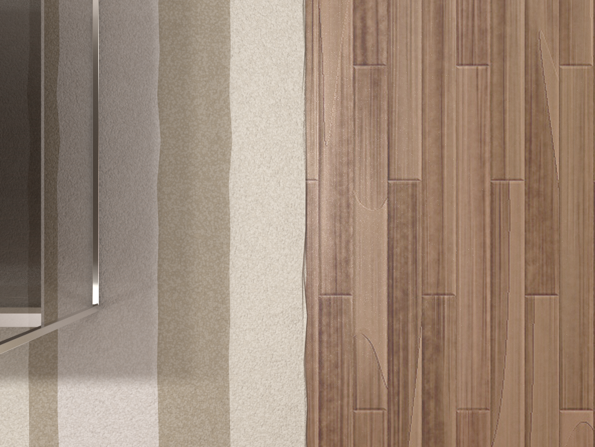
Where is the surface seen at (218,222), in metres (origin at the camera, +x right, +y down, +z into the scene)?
(-0.20, 0.00, 1.28)

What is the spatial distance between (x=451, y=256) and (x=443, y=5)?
0.63 m

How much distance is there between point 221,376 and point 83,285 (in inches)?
16.1

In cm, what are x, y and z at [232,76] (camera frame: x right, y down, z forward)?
(-16, -36, 128)

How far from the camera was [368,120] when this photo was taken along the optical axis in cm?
129

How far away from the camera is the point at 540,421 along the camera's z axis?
4.22ft

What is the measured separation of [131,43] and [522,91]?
98 cm

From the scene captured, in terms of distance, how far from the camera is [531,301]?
129 centimetres

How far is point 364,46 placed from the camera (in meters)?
1.29

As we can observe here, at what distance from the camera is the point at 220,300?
1.28 meters

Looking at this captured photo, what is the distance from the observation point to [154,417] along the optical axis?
1278 mm

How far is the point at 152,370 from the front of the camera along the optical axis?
128 cm

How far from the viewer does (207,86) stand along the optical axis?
4.20 feet

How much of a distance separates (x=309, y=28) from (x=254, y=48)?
15 cm

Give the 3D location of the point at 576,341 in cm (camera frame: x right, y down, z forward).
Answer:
(70, 30, 129)

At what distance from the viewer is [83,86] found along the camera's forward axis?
50.2 inches

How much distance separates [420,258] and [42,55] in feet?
3.12

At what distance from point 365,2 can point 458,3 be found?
0.76ft
